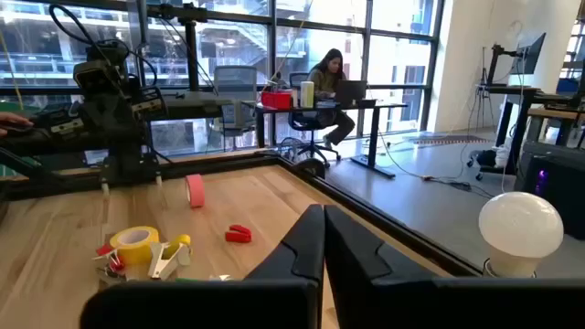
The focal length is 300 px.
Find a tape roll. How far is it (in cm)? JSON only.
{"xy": [132, 238], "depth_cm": 42.8}
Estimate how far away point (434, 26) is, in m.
4.836
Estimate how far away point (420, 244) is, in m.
0.445
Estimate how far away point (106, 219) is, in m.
0.514
